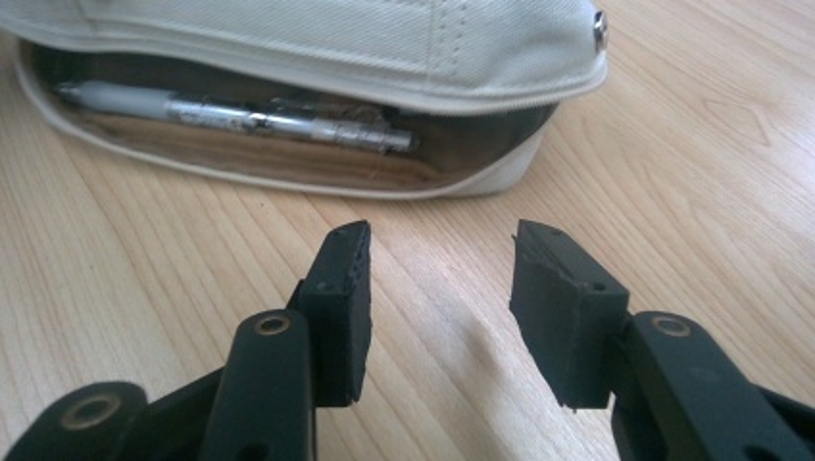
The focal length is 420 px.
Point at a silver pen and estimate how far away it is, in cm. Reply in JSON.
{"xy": [133, 100], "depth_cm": 16.3}
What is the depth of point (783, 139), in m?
0.17
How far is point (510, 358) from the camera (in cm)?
13.1
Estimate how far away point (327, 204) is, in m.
0.16
